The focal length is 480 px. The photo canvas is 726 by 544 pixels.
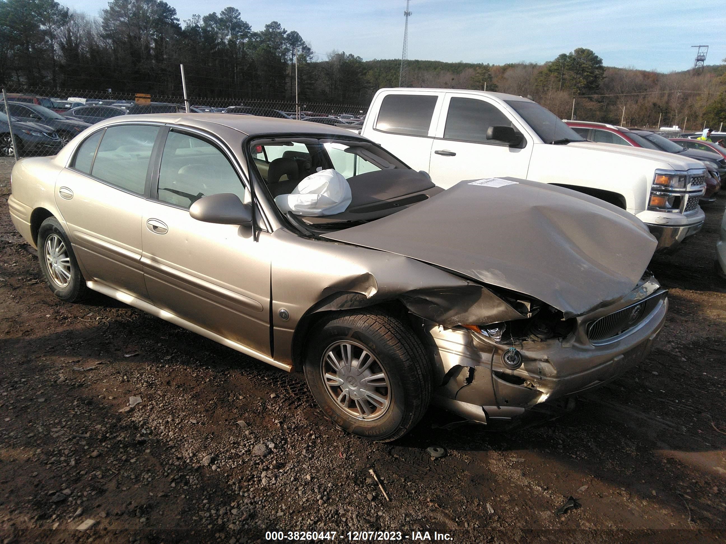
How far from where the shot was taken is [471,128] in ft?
20.5

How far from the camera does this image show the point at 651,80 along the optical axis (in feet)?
187

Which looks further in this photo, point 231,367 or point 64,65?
point 64,65

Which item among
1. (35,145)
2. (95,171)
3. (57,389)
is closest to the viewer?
(57,389)

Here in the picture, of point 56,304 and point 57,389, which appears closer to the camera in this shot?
point 57,389

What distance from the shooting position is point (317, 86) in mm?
30531

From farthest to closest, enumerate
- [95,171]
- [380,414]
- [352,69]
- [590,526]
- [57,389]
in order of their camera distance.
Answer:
[352,69], [95,171], [57,389], [380,414], [590,526]

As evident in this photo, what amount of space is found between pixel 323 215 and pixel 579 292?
1525mm

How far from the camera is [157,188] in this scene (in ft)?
11.0

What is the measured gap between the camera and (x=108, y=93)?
1828 cm

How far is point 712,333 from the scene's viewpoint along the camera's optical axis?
14.2 ft

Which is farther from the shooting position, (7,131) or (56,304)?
(7,131)

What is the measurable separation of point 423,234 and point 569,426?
59.4 inches

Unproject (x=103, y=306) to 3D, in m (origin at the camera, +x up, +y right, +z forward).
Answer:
(-0.31, -2.37, 4.38)

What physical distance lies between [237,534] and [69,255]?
3.07 metres

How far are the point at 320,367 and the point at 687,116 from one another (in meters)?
54.0

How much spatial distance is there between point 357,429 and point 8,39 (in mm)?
42505

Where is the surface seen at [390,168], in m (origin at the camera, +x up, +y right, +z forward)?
(0.84, 0.22, 3.89)

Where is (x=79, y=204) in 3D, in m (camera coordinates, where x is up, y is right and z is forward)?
(0.53, -2.25, 3.80)

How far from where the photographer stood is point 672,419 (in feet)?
9.98

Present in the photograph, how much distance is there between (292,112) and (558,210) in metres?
16.1

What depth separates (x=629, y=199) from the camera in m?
5.28

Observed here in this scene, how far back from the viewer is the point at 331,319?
103 inches
